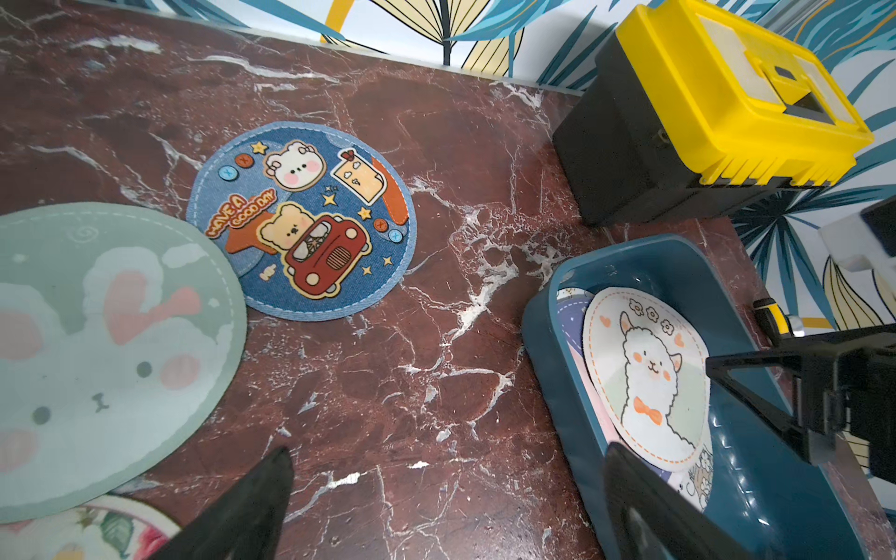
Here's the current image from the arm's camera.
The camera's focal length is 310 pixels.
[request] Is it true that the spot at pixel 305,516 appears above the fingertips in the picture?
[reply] No.
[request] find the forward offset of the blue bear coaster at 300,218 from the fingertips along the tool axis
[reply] Still 7.9 in.
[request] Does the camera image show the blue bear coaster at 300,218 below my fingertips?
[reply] No.
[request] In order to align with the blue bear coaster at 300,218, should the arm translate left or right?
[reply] Left, I think.
